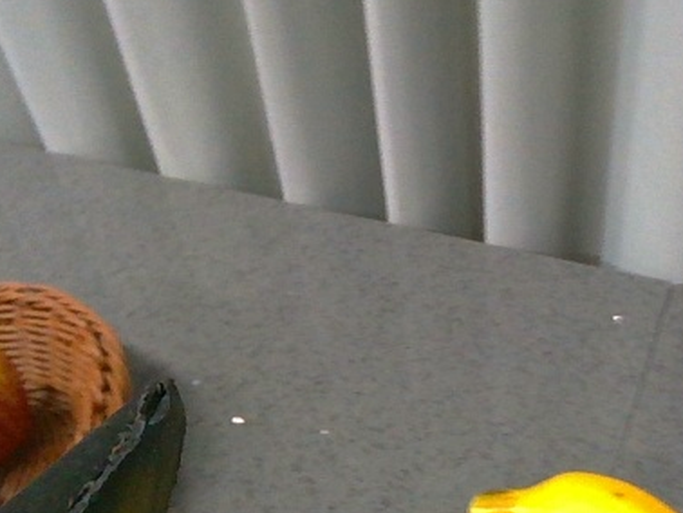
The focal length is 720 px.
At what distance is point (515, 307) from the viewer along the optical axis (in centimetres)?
47.6

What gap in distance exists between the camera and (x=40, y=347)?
0.443 metres

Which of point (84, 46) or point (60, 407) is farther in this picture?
point (84, 46)

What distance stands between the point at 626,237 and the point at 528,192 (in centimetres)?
7.6

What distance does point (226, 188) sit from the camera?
0.660 meters

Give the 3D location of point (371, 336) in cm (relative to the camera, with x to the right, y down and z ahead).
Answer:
(2.0, 5.2, 47.3)

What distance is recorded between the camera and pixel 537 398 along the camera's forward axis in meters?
0.410

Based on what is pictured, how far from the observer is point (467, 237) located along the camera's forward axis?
581 millimetres

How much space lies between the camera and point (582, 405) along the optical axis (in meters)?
0.400

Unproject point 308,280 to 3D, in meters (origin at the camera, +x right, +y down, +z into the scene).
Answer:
(-0.024, 0.018, 0.533)

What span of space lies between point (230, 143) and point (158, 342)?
222 mm

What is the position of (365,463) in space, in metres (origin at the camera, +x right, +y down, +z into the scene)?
(0.014, 0.111, 0.391)

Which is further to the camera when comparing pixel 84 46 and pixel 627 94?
pixel 84 46

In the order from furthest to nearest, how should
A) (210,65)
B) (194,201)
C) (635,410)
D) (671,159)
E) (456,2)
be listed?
1. (194,201)
2. (210,65)
3. (456,2)
4. (671,159)
5. (635,410)

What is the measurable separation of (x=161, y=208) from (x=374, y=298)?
241 millimetres

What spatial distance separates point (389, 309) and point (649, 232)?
0.185 meters

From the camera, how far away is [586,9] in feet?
1.448

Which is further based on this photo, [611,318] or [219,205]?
[219,205]

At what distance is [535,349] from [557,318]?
0.033 metres

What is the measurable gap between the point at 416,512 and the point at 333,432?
7.1 cm

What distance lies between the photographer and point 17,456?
1.334 ft

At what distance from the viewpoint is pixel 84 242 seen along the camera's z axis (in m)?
0.616

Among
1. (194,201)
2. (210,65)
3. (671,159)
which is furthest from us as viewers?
(194,201)
